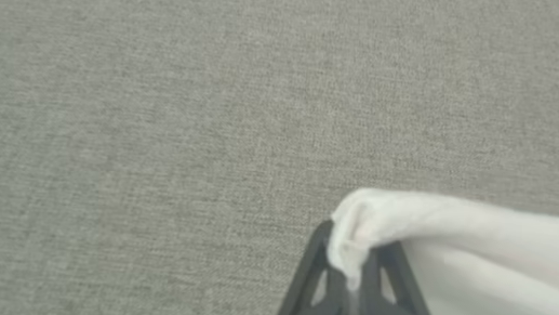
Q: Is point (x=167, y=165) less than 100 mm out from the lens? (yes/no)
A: No.
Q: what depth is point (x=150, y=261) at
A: 163 mm.
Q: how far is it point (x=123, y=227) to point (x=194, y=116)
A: 53 mm.
